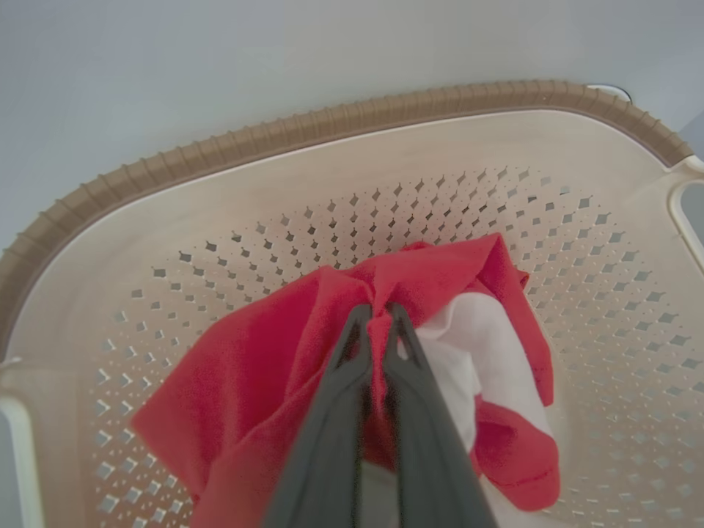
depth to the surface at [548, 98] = 17.3 cm
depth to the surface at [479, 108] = 17.8 cm
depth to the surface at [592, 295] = 23.0 cm
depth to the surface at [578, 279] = 23.7 cm
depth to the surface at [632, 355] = 20.8 cm
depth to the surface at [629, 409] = 20.8 cm
